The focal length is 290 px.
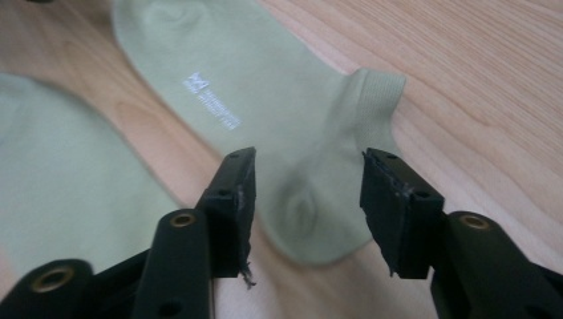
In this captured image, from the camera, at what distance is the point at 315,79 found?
0.159m

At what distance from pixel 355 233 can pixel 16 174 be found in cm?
17.0

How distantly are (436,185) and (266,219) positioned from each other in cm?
8.3

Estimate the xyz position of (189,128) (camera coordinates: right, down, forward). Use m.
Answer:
(-0.049, -0.016, 0.153)

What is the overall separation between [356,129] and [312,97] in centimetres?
2.9

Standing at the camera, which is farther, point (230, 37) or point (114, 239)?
point (230, 37)

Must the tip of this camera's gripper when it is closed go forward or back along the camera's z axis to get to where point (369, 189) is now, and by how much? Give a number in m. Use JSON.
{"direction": "back", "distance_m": 0.018}

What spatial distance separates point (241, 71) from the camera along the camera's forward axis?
162 millimetres

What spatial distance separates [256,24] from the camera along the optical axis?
172 millimetres

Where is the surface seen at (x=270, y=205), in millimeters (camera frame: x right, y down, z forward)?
(-5, 22, 138)

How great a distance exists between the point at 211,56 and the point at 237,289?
12.5 cm

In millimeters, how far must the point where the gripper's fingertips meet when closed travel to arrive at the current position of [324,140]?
41

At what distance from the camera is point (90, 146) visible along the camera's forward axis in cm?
15.2

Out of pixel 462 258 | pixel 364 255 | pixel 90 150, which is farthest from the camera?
pixel 90 150

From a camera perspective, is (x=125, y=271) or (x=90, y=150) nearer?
(x=125, y=271)

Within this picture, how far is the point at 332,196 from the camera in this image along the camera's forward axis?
13.9cm

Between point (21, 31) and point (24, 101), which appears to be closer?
point (24, 101)

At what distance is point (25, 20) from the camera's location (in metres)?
0.181

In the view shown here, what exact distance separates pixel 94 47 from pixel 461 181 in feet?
0.709

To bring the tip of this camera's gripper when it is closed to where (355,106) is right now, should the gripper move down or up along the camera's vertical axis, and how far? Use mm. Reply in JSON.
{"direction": "up", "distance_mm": 34}

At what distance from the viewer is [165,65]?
166 millimetres

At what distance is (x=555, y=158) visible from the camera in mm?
140

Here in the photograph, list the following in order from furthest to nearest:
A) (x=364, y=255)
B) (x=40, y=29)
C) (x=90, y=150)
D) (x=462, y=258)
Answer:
1. (x=40, y=29)
2. (x=90, y=150)
3. (x=364, y=255)
4. (x=462, y=258)

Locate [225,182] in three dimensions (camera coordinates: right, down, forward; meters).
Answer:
(-0.015, 0.006, 0.078)

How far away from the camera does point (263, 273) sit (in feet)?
0.424

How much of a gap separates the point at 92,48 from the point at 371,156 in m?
0.175

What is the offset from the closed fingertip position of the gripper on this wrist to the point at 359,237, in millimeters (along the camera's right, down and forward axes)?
(27, 29, 19)
